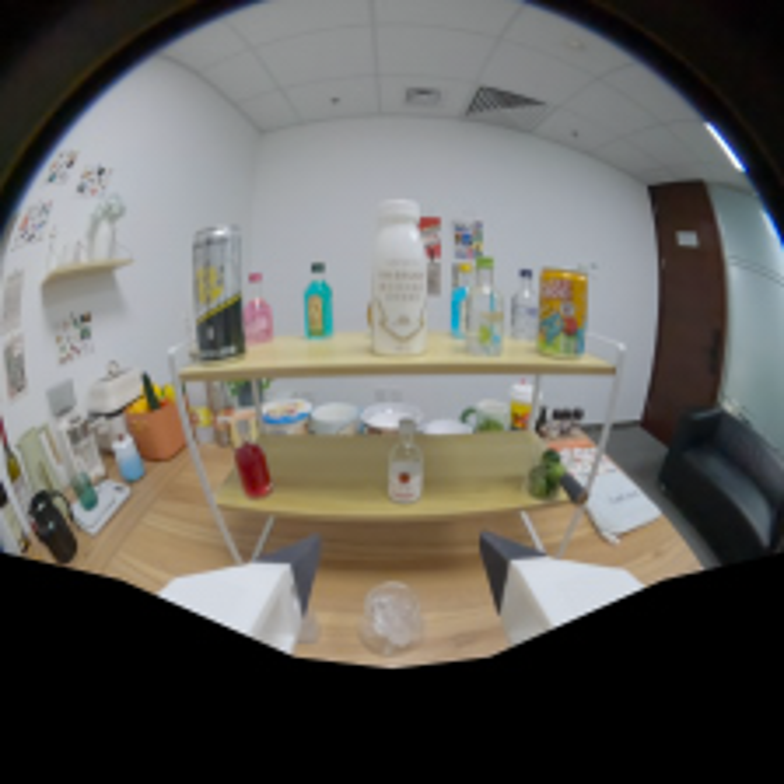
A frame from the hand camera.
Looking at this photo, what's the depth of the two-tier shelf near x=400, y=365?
0.265 m
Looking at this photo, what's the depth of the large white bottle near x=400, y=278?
0.256 m
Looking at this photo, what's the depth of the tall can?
0.254 m
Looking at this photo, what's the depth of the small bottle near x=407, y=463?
0.319 m
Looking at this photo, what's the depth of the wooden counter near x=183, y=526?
0.453 m
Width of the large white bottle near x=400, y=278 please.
0.047 m
